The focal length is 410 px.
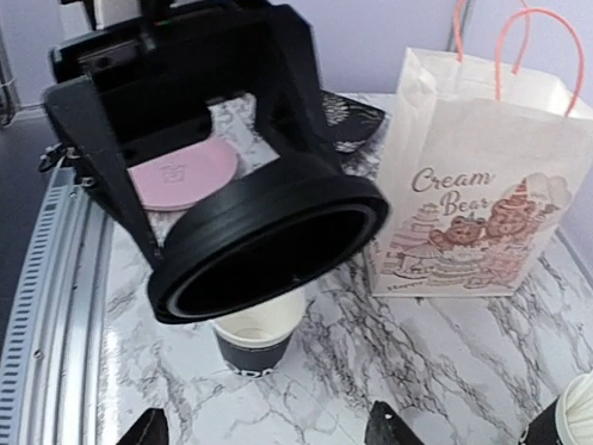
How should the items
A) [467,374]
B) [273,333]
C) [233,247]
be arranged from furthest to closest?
1. [467,374]
2. [273,333]
3. [233,247]

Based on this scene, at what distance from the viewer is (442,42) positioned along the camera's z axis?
2.945ft

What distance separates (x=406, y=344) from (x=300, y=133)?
1.197 feet

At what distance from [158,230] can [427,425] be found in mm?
415

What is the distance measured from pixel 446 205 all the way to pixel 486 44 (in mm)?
612

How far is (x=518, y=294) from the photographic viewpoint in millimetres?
519

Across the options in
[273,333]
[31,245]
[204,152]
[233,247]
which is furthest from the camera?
[204,152]

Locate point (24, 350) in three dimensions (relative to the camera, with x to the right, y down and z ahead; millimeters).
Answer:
(-310, 149, 385)

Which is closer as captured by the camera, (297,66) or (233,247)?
(233,247)

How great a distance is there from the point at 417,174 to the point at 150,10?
0.925ft

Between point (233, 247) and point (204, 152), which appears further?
point (204, 152)

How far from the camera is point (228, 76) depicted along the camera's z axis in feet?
0.582

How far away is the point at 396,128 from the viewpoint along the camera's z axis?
0.430 meters

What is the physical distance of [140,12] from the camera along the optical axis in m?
0.147

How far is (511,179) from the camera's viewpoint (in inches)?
14.63

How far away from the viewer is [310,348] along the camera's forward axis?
0.438m

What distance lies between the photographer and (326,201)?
112 millimetres

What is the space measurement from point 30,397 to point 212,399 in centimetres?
20.2

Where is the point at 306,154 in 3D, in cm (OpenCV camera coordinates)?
(0.3, -2.1, 12.6)

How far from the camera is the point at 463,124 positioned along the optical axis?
331 millimetres

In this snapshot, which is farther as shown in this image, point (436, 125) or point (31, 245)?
point (31, 245)

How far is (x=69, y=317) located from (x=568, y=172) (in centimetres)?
58.1

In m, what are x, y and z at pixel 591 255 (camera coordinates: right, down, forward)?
(0.499, 0.056, 0.573)
